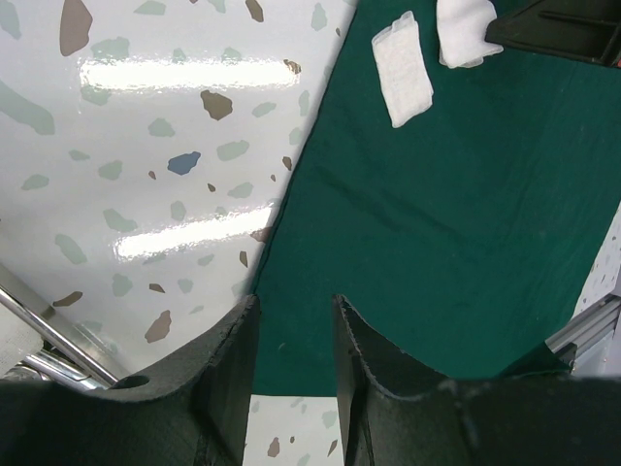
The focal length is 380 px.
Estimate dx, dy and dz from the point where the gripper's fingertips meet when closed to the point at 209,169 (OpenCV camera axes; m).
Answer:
(-0.056, -0.064, 0.076)

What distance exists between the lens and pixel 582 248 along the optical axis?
1.898 ft

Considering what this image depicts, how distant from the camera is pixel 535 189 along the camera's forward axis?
1.463ft

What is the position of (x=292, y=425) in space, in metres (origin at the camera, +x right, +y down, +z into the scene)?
(-0.021, 0.163, 0.324)

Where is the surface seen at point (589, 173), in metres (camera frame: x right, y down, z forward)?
(0.380, -0.087, 0.521)

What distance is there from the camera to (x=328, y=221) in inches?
11.04

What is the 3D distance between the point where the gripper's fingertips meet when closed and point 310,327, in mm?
159

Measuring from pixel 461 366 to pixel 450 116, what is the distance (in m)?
0.302

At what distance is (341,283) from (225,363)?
0.225 meters

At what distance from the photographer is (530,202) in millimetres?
448

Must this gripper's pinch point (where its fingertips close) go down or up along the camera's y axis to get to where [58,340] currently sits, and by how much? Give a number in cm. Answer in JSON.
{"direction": "down", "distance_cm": 2.1}

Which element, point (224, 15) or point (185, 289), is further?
point (185, 289)

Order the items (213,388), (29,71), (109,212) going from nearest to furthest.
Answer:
(213,388) → (29,71) → (109,212)

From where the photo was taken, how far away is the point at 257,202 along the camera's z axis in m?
0.249

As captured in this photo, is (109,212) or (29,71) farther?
(109,212)

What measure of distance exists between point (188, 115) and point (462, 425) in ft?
0.701

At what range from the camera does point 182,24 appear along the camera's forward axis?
19.6 cm

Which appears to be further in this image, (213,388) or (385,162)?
(385,162)

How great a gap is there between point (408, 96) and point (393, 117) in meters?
0.022

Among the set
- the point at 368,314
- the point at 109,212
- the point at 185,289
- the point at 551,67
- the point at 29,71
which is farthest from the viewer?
the point at 551,67

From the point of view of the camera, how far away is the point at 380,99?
277mm

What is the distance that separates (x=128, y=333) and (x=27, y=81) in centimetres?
14.0

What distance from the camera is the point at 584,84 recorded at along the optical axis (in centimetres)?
44.5

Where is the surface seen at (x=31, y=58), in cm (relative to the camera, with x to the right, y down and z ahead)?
(-12.7, -7.9, 16.6)

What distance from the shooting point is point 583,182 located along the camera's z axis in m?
0.518

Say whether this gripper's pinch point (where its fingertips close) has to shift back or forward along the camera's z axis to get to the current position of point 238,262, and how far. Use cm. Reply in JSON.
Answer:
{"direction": "forward", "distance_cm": 10.5}

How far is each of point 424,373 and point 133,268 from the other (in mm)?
189
